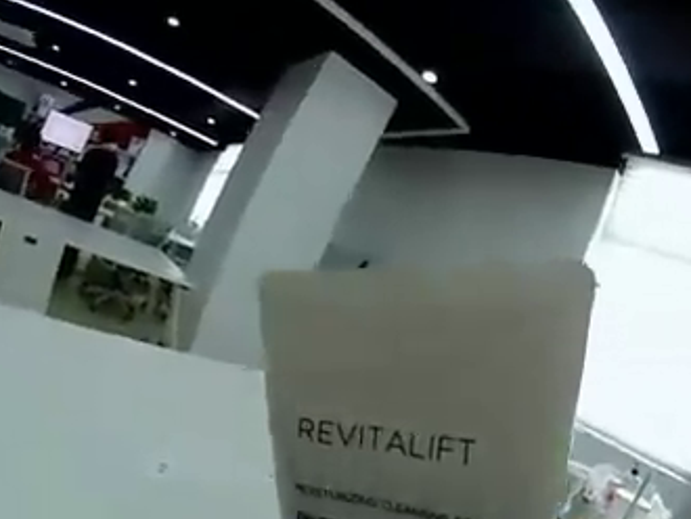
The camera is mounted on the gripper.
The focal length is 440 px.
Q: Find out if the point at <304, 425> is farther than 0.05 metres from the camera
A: yes
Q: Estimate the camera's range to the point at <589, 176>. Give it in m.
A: 2.697 metres.
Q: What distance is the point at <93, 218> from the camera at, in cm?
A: Its depth is about 398.4 centimetres.
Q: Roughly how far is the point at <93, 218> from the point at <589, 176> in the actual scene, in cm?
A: About 441.0 centimetres.
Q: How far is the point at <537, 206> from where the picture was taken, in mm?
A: Roughly 2906 millimetres from the viewpoint.
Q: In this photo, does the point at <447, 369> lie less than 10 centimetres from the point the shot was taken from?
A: yes
